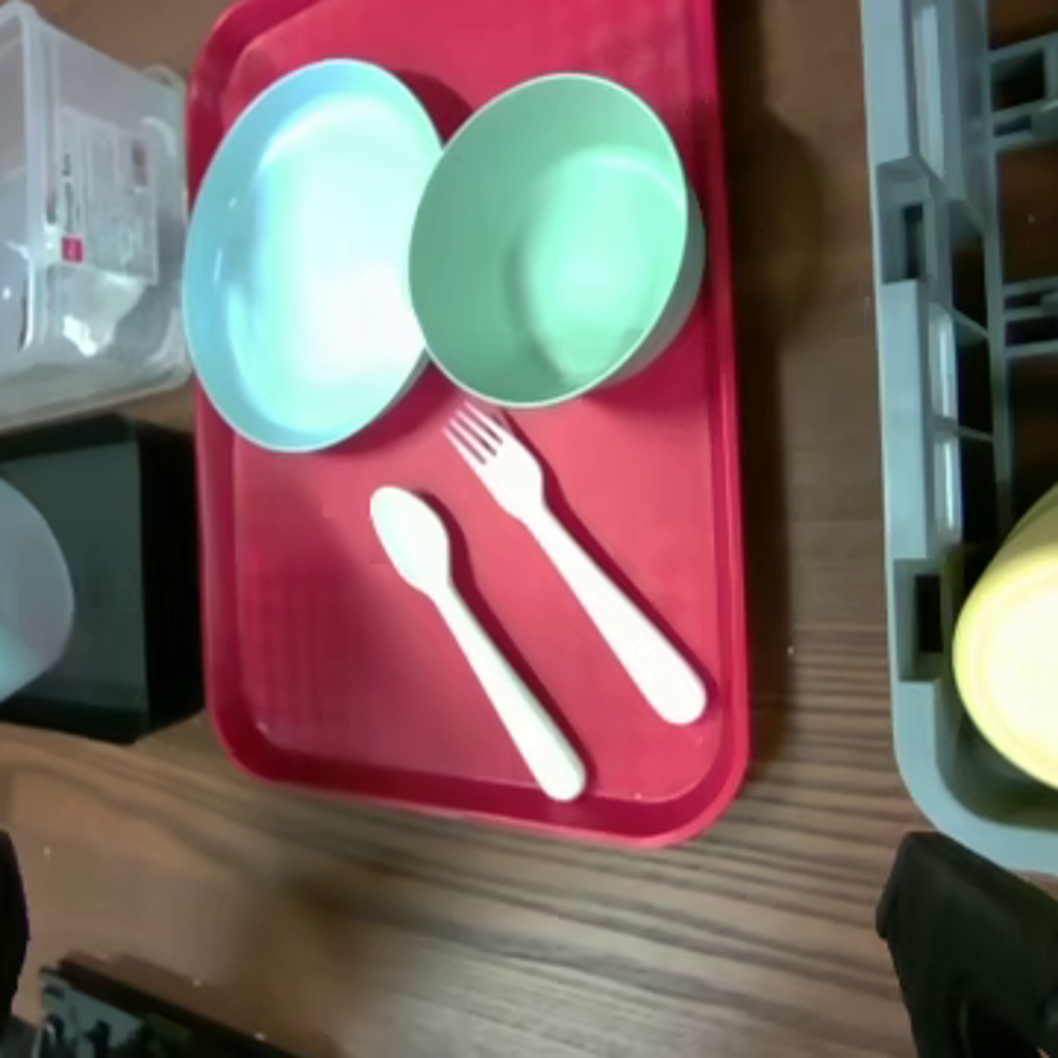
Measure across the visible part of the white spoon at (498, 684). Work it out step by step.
Physical size ≈ 15.8 cm
Endpoints: (385, 489), (567, 801)
Size in the image = √((567 - 385)² + (801 - 489)²) = 361 px
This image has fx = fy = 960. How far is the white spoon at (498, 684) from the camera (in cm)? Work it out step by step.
Depth = focal length · physical size / size in the image = 960 · 15.8 / 361 = 42.0 cm
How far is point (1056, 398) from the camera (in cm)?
28.2
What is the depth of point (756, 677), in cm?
34.7
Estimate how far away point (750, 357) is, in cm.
34.8
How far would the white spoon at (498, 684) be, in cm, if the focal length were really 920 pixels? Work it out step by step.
Depth = focal length · physical size / size in the image = 920 · 15.8 / 361 = 40.3 cm
